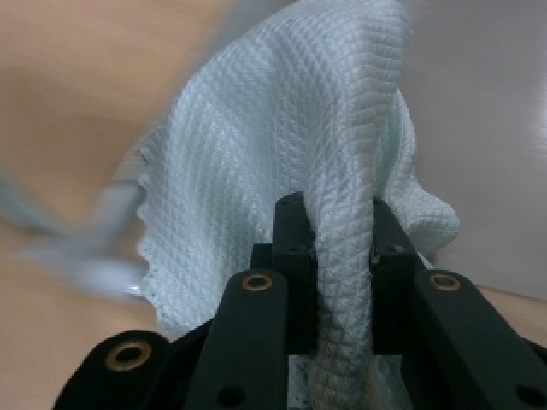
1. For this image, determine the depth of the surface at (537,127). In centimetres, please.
13.2
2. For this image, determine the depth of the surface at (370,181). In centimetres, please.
8.4
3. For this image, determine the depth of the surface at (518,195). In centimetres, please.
11.8
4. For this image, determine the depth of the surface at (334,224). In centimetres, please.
7.9
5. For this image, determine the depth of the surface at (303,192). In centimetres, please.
10.1
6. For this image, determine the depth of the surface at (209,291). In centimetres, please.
11.4
